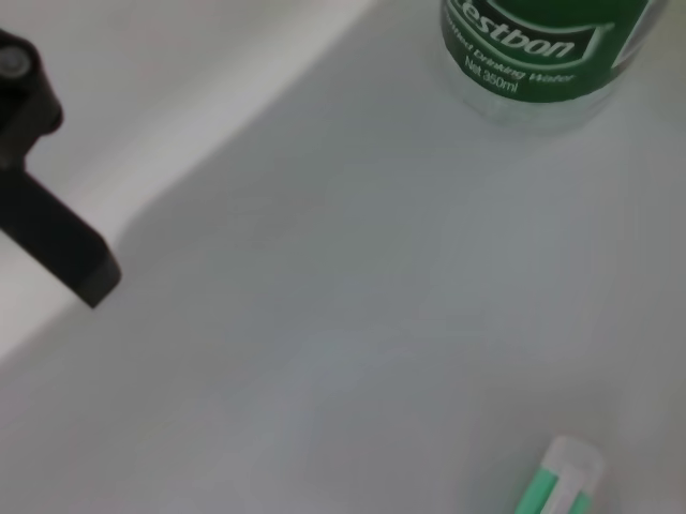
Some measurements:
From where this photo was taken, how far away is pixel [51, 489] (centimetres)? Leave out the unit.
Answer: 20.1
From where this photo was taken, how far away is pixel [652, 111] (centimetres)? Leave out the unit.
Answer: 20.8
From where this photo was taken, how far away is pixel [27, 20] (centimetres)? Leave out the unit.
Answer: 23.9
